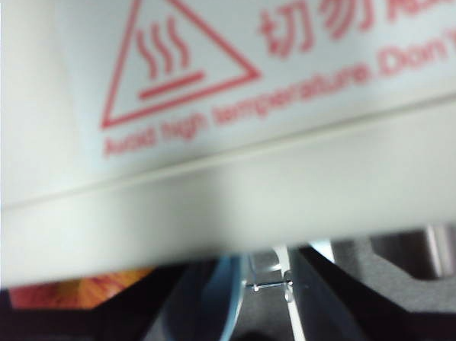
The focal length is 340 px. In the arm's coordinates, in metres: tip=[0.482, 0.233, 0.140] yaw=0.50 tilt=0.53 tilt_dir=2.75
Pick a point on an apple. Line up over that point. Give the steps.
Apple: pixel (68, 290)
Going straight down, the gripper lands at: (249, 244)
Gap right in the picture ≈ -0.056 m
Gap up in the picture ≈ -0.015 m
Picture right, in the arm's axes = (cos(yaw), sin(yaw)) = (cos(0.50), sin(0.50)) = (0.878, 0.479)
Picture up, in the arm's axes = (-sin(yaw), cos(yaw)) = (-0.479, 0.878)
Move = gap right × picture right + gap up × picture up = -0.056 × (0.878, 0.479) + (-0.015) × (-0.479, 0.878) = (-0.042, -0.040) m
Target = tip + move = (0.482, 0.233) + (-0.042, -0.040) = (0.440, 0.193) m
Length of the move = √((-0.042)² + (-0.040)²) = 0.058 m
Lined up before moving (within 0.02 m)? 0.058 ≥ 0.02, so no
